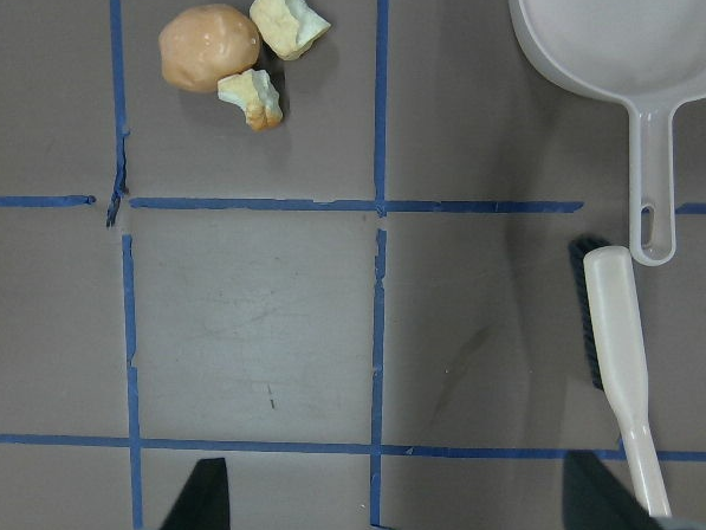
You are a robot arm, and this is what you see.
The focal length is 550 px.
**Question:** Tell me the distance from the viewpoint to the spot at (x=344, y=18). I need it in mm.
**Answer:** 482 millimeters

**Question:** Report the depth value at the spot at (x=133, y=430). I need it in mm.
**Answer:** 540 millimeters

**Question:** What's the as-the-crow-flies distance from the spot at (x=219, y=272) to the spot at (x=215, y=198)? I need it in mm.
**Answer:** 70 millimeters

